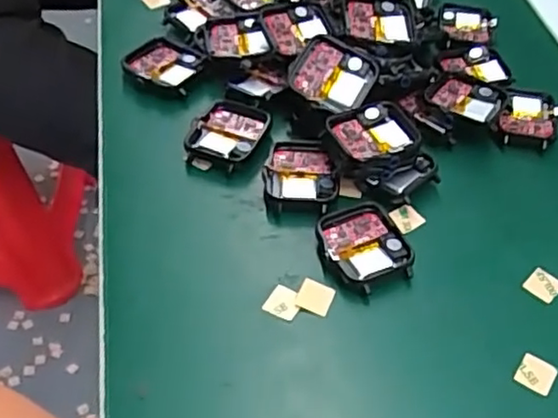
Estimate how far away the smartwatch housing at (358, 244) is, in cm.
30.9
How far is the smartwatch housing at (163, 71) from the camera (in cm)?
38.1
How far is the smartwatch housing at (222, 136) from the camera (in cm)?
34.8
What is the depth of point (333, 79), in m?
0.342
